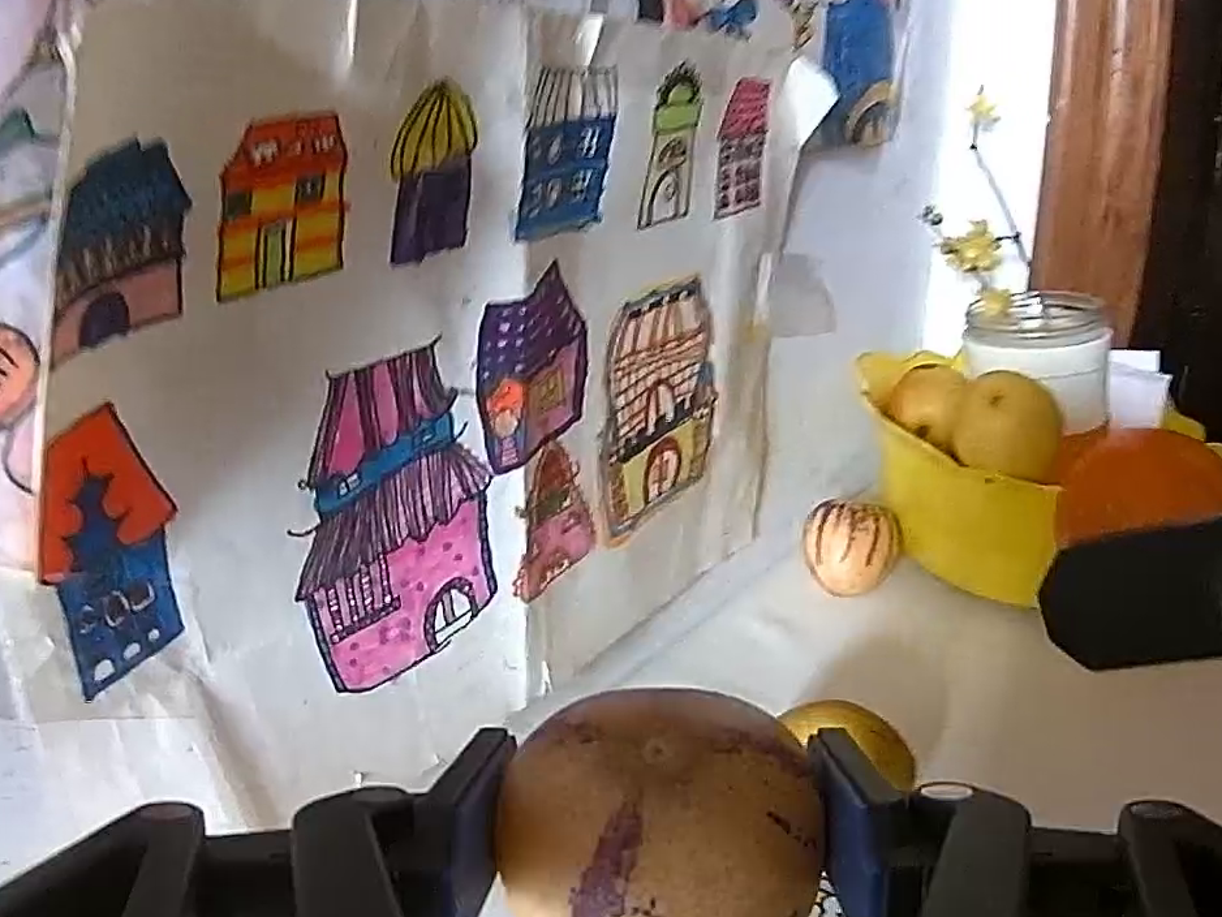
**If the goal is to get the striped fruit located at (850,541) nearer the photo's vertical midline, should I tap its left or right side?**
Right

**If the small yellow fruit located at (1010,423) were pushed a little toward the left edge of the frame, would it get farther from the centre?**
No

